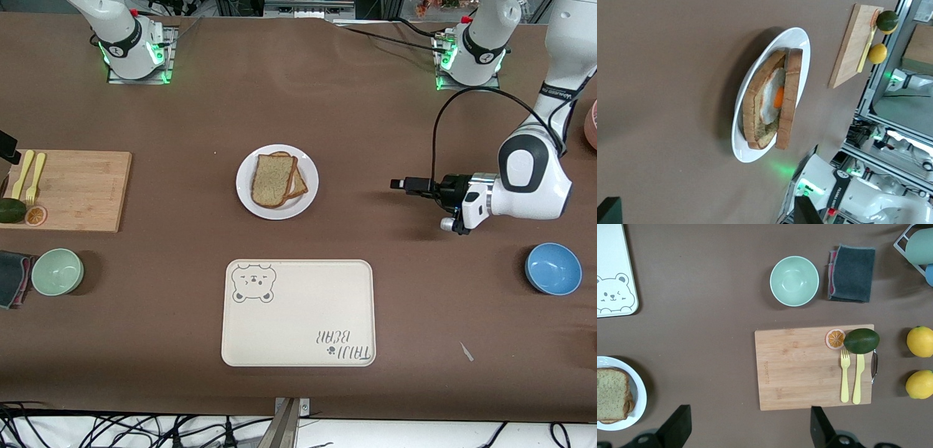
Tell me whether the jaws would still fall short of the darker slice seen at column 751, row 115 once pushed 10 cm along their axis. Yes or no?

yes

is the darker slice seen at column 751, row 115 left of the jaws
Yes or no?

no

